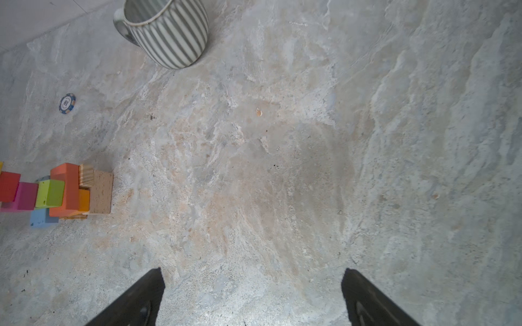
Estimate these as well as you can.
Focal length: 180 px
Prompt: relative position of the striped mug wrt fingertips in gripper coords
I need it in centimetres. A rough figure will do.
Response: 10 to the left / 14 up / 21 forward

